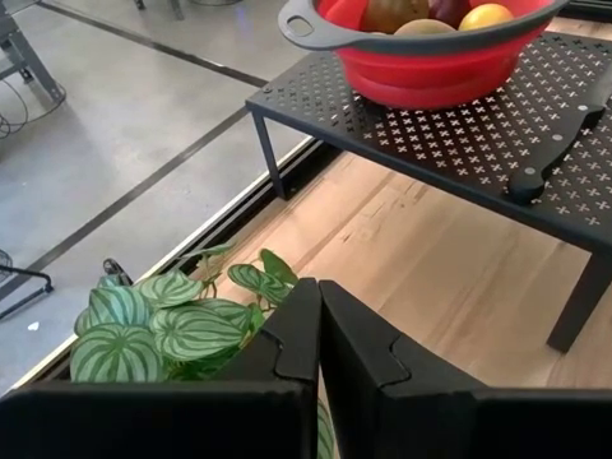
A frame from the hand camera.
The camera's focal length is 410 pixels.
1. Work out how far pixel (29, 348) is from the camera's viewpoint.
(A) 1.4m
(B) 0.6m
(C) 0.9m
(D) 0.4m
(A)
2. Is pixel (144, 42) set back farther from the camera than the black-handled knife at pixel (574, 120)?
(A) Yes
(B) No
(A)
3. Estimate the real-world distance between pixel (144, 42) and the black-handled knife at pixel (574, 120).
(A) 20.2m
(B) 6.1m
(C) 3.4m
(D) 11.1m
(C)
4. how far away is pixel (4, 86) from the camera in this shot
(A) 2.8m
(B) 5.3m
(A)
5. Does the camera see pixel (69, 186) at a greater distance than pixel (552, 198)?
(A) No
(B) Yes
(B)
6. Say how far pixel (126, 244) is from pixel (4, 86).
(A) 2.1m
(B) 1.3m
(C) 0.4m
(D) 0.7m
(A)
